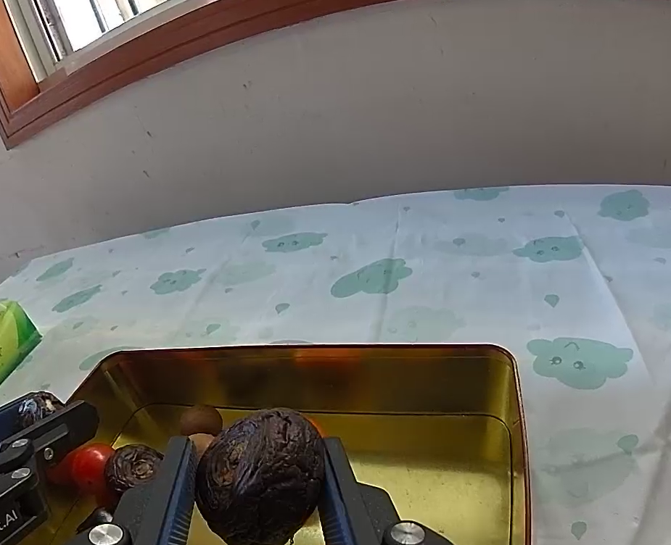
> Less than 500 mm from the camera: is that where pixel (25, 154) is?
no
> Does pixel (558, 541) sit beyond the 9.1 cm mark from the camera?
yes
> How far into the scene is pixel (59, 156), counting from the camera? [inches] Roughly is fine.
Depth: 28 in.
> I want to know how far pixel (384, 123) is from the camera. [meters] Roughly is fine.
Looks like 0.56 m.
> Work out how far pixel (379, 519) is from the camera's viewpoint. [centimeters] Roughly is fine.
Around 8 cm.
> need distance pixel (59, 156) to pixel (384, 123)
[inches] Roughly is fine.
~24 in
